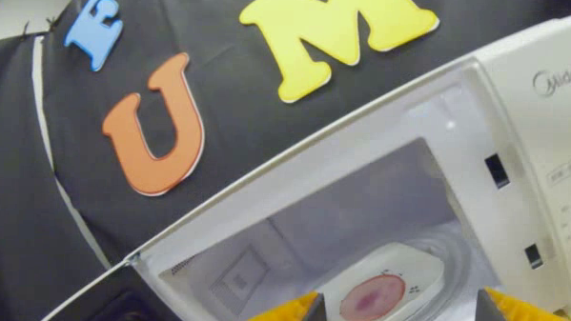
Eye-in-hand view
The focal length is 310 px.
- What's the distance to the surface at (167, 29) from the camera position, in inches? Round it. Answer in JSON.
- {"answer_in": 24}
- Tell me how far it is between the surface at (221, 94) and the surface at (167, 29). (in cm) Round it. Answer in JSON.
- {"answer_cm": 25}
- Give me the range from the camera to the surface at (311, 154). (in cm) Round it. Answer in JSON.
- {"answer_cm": 18}
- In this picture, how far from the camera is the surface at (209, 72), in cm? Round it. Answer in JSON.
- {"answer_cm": 57}
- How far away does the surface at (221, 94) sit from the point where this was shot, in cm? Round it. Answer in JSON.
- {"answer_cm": 57}
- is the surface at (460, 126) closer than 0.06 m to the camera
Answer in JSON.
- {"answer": false}
